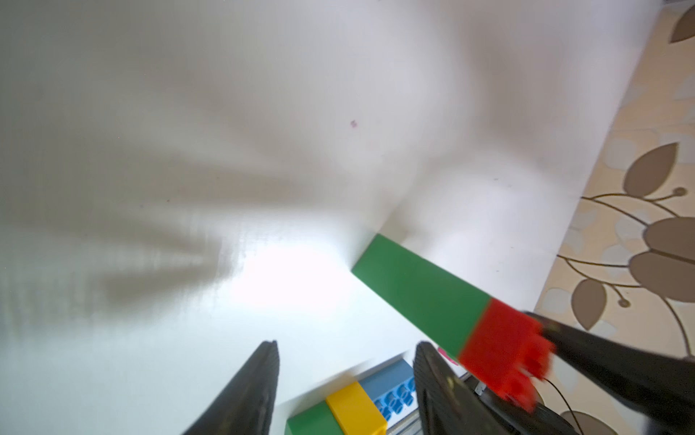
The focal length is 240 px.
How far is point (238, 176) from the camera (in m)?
0.102
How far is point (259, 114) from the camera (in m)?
0.099
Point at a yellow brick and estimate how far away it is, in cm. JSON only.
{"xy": [358, 415], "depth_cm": 17.9}
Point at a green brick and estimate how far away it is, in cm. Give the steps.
Position in the image: (438, 301)
Edges: (359, 259), (474, 327)
Apparent size = sqrt((474 - 359)**2 + (327 - 259)**2) = 134 px
Actual size ~ 7.2 cm
Depth = focal length * actual size / apparent size = 240 * 7.2 / 134 = 12.9 cm
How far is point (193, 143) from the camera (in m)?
0.089
